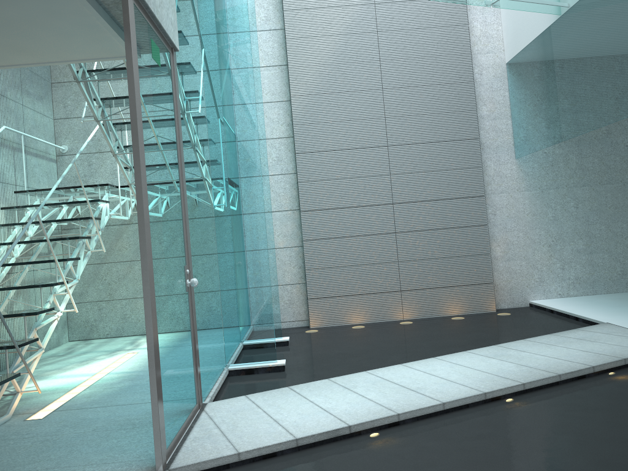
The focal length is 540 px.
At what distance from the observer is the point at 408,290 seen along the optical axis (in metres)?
5.78

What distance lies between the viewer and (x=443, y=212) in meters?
5.82

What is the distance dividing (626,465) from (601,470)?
0.10 m

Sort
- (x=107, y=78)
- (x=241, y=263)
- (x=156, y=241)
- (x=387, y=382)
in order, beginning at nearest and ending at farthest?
(x=156, y=241) → (x=387, y=382) → (x=107, y=78) → (x=241, y=263)

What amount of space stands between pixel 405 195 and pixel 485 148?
3.59ft

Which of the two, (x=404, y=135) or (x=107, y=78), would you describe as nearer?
(x=107, y=78)

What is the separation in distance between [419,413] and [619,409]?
958mm

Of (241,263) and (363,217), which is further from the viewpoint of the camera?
(363,217)

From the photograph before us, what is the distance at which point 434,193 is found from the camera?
581cm

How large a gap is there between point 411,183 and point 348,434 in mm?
3641

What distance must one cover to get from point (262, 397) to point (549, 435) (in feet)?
5.05

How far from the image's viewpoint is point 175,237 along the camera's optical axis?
9.23ft

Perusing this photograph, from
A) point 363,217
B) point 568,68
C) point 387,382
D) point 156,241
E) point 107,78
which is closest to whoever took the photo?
point 156,241

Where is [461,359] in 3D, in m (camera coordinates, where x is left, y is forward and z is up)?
(-0.99, 3.63, -0.96)

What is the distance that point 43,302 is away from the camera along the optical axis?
539 centimetres

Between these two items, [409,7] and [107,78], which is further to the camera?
[409,7]

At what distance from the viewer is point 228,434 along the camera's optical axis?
258 cm

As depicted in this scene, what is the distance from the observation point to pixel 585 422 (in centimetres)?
251

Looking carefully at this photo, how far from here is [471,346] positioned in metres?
4.28

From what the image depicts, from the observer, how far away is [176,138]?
3024mm

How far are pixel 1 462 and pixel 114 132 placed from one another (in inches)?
103

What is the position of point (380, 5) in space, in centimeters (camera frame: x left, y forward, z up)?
(-72, 588, 229)

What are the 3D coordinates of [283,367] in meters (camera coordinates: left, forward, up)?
(0.22, 3.97, -1.10)
